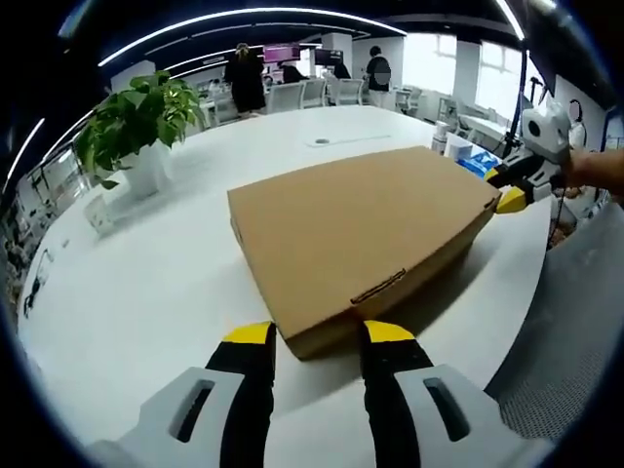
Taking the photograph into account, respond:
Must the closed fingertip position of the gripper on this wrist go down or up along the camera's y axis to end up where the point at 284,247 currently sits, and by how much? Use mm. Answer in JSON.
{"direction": "up", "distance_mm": 40}

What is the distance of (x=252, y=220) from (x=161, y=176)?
43.5 centimetres

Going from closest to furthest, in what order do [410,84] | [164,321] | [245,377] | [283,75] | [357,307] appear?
[245,377], [357,307], [164,321], [283,75], [410,84]

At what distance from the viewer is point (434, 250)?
0.126 meters

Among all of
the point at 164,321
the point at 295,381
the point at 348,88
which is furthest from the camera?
the point at 348,88

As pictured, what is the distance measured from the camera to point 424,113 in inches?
159.09

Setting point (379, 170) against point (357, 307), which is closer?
point (357, 307)

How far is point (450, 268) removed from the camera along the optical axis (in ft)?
0.725

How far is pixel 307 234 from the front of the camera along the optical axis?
0.138 metres

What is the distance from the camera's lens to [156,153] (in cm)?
34.3

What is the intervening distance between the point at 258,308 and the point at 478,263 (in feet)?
0.940

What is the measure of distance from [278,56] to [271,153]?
3.233 metres

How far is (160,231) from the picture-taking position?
28.4 centimetres

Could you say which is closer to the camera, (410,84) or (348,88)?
(348,88)

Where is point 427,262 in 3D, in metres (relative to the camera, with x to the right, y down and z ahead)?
(0.075, 0.022, 0.128)

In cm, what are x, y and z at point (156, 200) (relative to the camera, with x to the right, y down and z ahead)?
(-37.8, -7.2, 36.4)

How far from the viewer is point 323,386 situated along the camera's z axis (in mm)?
139

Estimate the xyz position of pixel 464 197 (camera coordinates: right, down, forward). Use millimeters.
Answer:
(150, -35, 173)

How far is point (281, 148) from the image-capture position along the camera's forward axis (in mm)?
515

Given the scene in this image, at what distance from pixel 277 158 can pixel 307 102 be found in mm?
2426

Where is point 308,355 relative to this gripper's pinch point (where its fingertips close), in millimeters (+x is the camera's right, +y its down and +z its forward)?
(-7, 56, 29)

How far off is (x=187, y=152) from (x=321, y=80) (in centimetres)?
235.0

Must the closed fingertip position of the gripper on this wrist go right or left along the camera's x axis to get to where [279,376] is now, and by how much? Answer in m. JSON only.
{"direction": "left", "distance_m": 0.032}

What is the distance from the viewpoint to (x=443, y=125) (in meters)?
0.334

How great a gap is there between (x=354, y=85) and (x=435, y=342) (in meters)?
3.565

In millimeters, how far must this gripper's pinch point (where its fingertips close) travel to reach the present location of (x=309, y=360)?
72
